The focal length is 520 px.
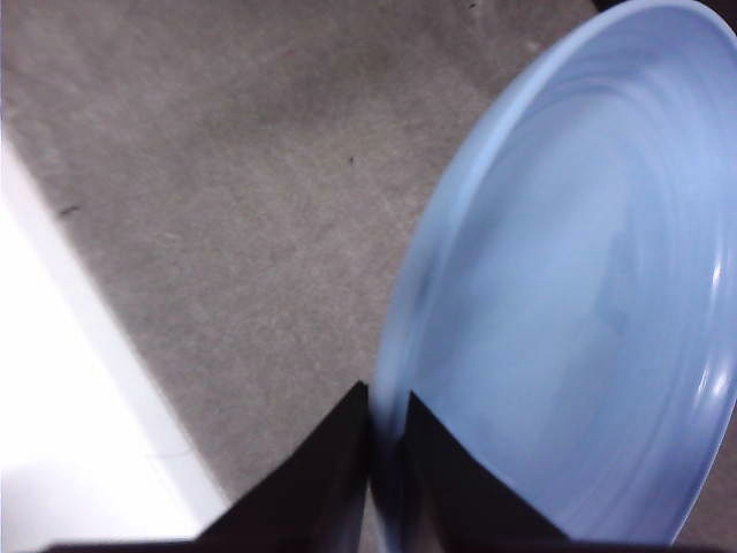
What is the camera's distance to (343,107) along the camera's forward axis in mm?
280

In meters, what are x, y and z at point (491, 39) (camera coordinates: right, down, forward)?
(0.065, -0.135, 0.300)

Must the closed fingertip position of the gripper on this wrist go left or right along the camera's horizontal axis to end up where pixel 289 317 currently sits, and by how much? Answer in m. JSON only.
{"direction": "left", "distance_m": 0.045}

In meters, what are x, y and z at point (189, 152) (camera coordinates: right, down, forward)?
(-0.097, -0.063, 0.267)

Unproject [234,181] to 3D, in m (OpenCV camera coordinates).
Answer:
(-0.074, -0.048, 0.268)

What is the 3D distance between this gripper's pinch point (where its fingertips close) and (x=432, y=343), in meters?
0.032

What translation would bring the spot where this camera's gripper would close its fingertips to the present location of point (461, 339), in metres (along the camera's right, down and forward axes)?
(0.024, -0.010, 0.032)

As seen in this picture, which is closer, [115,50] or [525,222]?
[525,222]

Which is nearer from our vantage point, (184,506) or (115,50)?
(184,506)

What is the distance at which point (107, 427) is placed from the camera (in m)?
0.248

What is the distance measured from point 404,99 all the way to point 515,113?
19.5 cm

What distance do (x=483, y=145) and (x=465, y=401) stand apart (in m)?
0.087

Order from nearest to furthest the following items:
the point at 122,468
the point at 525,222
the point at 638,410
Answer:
the point at 525,222 → the point at 638,410 → the point at 122,468

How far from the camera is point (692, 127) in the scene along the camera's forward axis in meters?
0.175

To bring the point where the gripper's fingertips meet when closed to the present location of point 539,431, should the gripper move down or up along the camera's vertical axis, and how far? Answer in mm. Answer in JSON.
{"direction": "down", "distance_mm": 23}

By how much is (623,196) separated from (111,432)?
9.59 inches

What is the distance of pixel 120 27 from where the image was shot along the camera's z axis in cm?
27.3

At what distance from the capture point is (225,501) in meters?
0.251

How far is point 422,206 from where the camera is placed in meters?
0.278

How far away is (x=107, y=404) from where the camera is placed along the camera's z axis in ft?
0.817

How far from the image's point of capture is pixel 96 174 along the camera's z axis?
261mm

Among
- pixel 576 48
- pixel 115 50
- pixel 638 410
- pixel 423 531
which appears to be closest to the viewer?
pixel 423 531

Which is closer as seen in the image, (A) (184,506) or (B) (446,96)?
(A) (184,506)

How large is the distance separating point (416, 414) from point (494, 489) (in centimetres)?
2.8

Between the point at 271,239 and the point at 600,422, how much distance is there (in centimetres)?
17.1

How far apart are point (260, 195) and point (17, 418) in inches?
6.11

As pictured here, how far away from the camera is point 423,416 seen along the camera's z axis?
0.102 m
